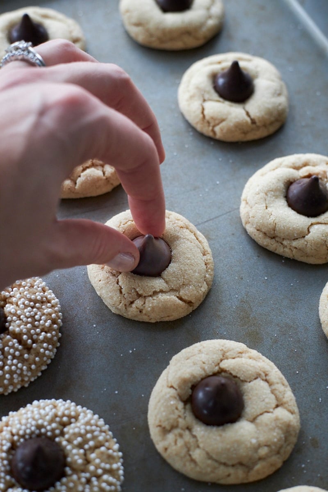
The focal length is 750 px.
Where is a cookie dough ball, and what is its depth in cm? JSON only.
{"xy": [224, 440], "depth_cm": 28.9}
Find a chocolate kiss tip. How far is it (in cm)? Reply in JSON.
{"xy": [217, 401], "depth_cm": 29.0}
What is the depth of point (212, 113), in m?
0.39
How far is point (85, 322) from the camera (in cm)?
33.1
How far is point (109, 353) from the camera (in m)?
0.32
